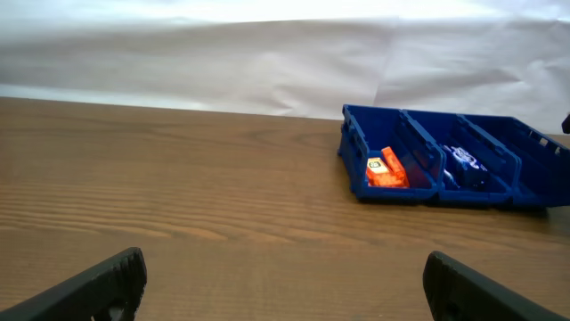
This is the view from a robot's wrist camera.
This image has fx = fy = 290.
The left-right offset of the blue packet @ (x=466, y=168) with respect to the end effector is 9.6 inches right.
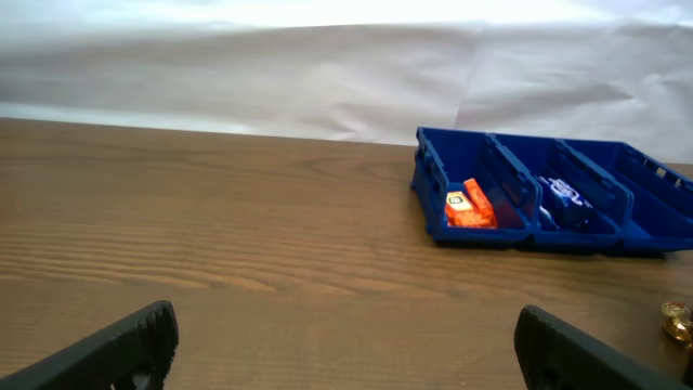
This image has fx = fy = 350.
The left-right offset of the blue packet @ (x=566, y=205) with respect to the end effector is 9.6 inches right.
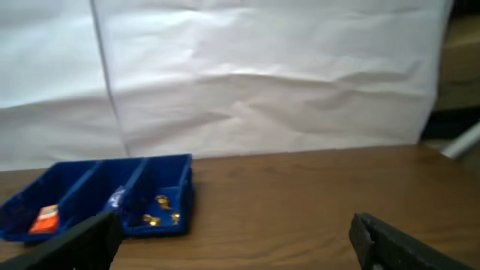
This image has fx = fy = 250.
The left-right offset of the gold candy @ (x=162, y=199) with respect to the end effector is 6.4 inches left.
